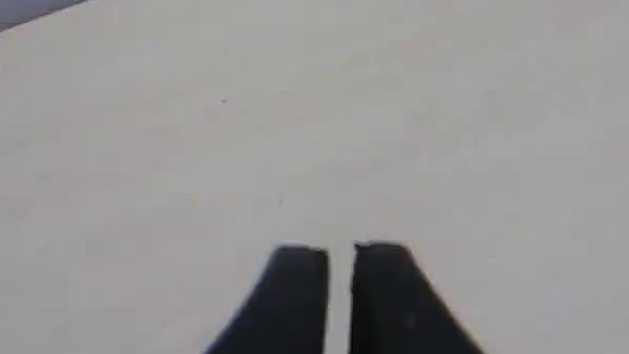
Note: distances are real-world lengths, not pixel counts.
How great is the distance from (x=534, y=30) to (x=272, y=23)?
0.173 m

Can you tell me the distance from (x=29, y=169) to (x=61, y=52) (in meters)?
0.115

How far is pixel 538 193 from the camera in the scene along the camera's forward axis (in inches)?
17.92

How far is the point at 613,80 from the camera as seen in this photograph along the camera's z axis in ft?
1.616

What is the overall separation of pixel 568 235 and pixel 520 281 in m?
0.033

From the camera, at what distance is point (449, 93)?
519 millimetres

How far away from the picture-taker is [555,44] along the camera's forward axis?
0.524m

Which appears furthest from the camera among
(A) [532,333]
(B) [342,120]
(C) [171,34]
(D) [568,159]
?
(C) [171,34]

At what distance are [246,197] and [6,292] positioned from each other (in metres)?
0.137

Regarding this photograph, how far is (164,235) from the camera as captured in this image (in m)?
0.505

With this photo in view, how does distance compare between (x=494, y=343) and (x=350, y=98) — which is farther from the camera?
(x=350, y=98)

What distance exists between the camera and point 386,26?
57.6cm

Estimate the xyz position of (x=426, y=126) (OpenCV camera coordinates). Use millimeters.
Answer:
(61, -27, 507)

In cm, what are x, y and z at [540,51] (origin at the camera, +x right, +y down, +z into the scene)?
(12.8, -7.1, 52.4)

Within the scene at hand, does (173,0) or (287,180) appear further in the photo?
(173,0)

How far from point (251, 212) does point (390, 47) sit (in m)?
0.141

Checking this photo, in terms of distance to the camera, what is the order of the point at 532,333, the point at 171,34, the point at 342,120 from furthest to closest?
the point at 171,34 → the point at 342,120 → the point at 532,333

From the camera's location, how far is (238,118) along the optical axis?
55.4 cm

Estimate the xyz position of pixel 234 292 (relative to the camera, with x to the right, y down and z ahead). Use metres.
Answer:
(-0.039, 0.057, 0.464)

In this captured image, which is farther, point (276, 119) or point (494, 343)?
point (276, 119)

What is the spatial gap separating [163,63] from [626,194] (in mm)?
311

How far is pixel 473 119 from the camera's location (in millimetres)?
501

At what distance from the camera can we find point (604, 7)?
0.534 meters
